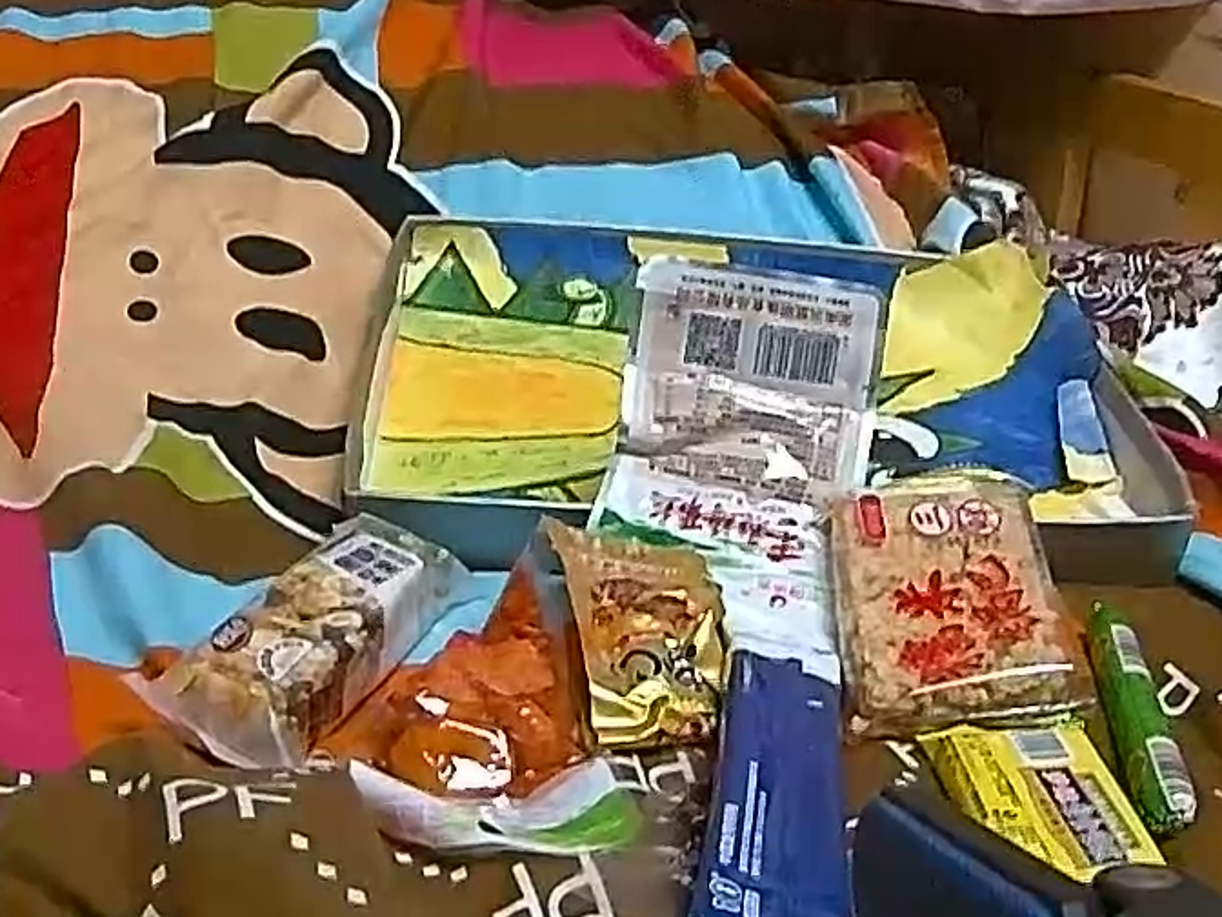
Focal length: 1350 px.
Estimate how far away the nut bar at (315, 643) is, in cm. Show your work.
Physical size ~ 4.5 cm
Opposite edges: (263, 592), (367, 694)
Size in the image = sqrt((367 - 263)**2 + (694 - 592)**2) = 146 px
Depth = focal length * physical size / size in the image = 1350 * 4.5 / 146 = 41.6 cm
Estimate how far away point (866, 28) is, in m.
0.975
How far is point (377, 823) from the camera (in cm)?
35.1
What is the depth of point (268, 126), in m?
0.713
